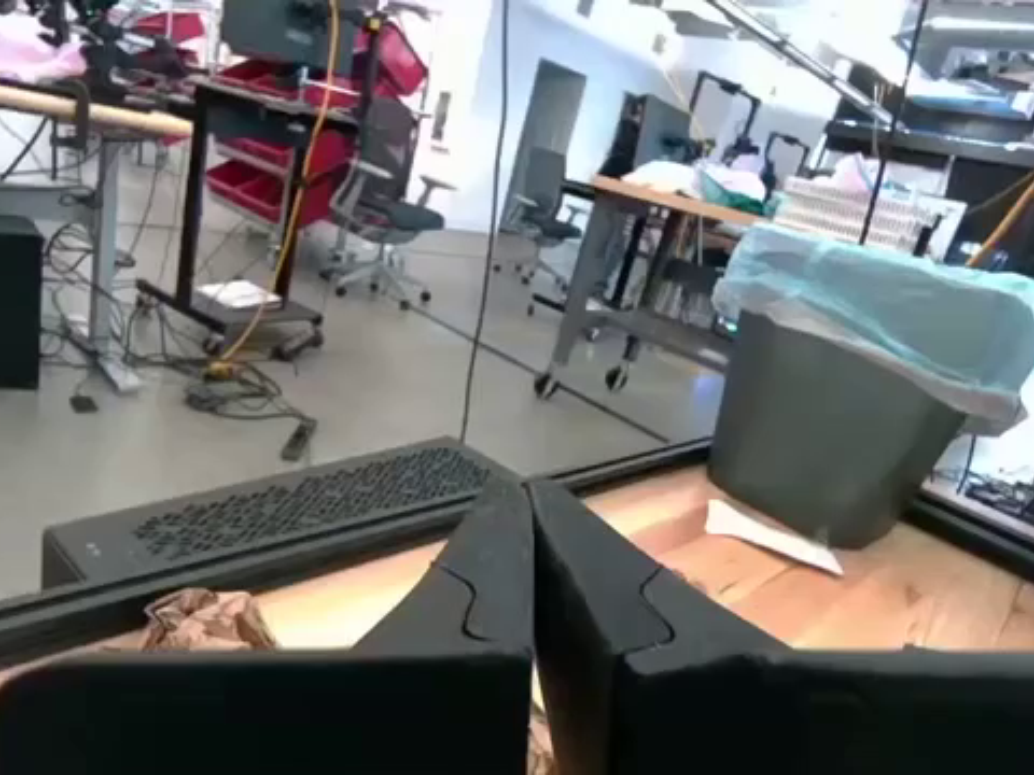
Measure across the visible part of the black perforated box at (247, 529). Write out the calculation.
Actual span ≈ 59.8 cm
Edge pixels: (42, 575), (507, 471)
Apparent span = √((507 - 42)² + (575 - 471)²) = 476 px
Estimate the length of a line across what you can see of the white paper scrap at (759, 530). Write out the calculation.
Actual span ≈ 10.6 cm
Edge pixels: (710, 515), (835, 555)
Apparent span = √((835 - 710)² + (555 - 515)²) = 131 px
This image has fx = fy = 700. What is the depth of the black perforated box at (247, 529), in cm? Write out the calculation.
Distance from the camera = focal length × actual span / apparent span = 700 × 59.8 / 476 = 87.9 cm
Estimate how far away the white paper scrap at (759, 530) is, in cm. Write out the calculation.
Distance from the camera = focal length × actual span / apparent span = 700 × 10.6 / 131 = 56.6 cm
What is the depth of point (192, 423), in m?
2.187
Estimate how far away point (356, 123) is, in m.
2.897
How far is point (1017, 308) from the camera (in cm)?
44.5
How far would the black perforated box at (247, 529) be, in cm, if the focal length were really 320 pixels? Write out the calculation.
Distance from the camera = focal length × actual span / apparent span = 320 × 59.8 / 476 = 40.2 cm
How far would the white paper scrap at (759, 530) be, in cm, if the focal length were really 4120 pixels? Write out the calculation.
Distance from the camera = focal length × actual span / apparent span = 4120 × 10.6 / 131 = 333.4 cm
